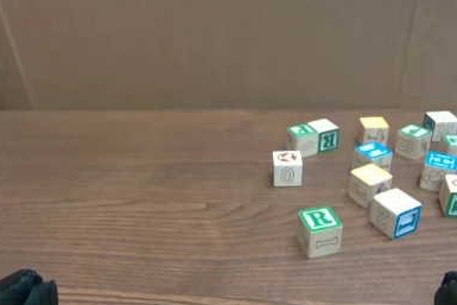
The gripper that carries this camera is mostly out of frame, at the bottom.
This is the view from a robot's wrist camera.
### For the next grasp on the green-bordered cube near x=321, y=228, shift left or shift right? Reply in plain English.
For the green-bordered cube near x=321, y=228, it's right.

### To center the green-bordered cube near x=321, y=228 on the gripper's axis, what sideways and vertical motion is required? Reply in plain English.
You'd move 2.9 in to the right and 4.8 in down.

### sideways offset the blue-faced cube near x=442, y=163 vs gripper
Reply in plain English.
That's 8.5 in to the right.

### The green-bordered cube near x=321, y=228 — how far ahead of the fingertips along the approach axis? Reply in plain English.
7.5 in forward.

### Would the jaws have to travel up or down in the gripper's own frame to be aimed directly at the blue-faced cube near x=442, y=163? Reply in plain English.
For pointing at the blue-faced cube near x=442, y=163, the required vertical shift in the end effector's frame is down.

